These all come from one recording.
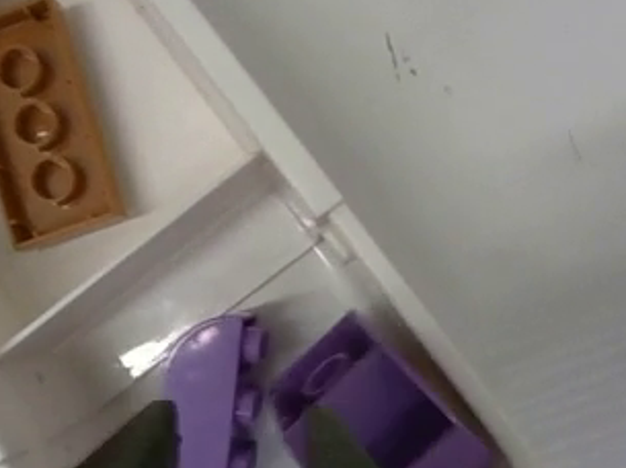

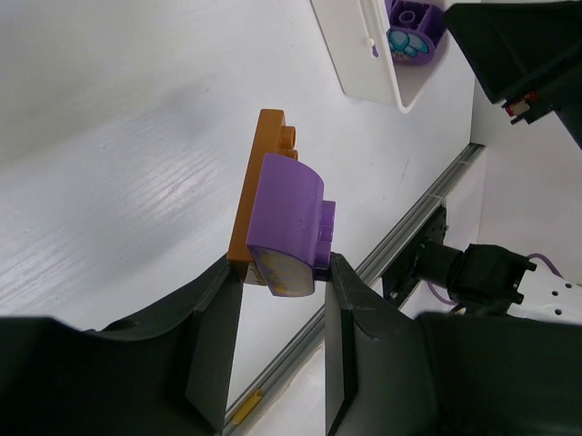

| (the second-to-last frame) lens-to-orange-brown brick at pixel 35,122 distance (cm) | 22.6 |
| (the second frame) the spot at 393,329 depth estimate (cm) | 7.1 |
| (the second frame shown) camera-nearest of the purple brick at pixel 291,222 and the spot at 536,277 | purple brick at pixel 291,222 |
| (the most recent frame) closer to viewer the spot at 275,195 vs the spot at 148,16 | spot at 275,195 |
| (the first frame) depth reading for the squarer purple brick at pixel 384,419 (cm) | 17.6 |
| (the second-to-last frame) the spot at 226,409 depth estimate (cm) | 19.7 |
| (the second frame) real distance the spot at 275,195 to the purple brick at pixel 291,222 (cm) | 1.0 |
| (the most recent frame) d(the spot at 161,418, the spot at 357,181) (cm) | 34.3 |
